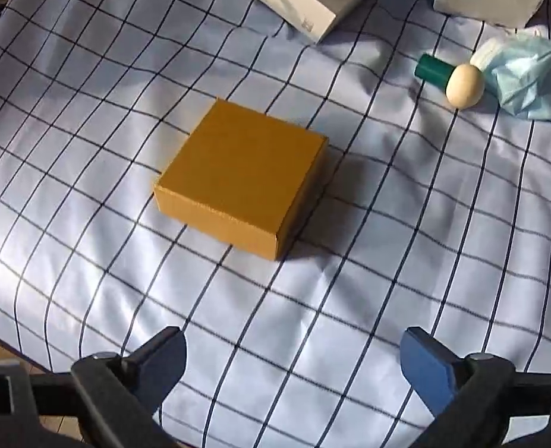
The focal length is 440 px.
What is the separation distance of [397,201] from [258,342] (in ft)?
0.434

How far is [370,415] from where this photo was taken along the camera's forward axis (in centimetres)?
23.8

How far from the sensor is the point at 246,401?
25.3cm

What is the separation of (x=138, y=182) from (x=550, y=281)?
0.984 feet

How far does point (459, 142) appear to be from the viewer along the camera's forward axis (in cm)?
32.9

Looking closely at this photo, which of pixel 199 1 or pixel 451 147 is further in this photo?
pixel 199 1

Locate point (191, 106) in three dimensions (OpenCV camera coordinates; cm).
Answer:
(-6.8, -9.4, 34.2)

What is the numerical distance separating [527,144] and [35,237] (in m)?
0.401

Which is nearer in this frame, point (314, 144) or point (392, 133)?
point (314, 144)

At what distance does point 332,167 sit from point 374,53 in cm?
11.3

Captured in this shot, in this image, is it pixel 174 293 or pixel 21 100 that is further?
pixel 21 100

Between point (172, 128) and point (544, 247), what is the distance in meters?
0.292

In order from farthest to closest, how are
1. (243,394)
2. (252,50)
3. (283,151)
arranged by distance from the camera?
(252,50) → (283,151) → (243,394)

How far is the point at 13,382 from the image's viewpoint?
0.084 m

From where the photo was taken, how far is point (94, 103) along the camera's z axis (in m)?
0.354

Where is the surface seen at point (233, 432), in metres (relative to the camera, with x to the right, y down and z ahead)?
(-0.028, 0.135, 0.265)

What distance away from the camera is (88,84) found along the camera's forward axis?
36.5 centimetres

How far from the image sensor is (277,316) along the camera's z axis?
10.34 inches

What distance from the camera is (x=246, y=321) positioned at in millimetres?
262

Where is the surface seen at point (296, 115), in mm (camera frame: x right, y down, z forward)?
(16, -84, 336)

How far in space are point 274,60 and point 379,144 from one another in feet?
0.375

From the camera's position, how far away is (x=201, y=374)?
0.260m

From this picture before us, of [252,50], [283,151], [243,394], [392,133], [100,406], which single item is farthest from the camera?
[252,50]
